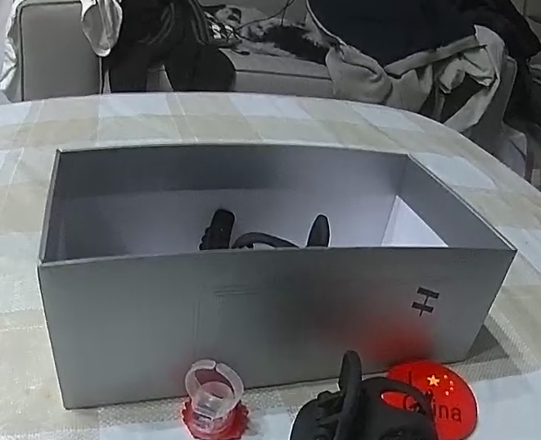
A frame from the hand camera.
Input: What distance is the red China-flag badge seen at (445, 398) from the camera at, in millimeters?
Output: Looks like 189 mm.
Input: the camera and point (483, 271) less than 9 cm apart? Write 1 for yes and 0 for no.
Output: 0
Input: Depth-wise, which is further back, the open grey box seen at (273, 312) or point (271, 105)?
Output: I think point (271, 105).
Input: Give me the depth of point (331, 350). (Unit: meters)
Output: Roughly 0.189 m.
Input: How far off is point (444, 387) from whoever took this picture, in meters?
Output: Estimated at 0.194 m.
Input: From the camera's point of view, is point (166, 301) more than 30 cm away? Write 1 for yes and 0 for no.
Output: 0
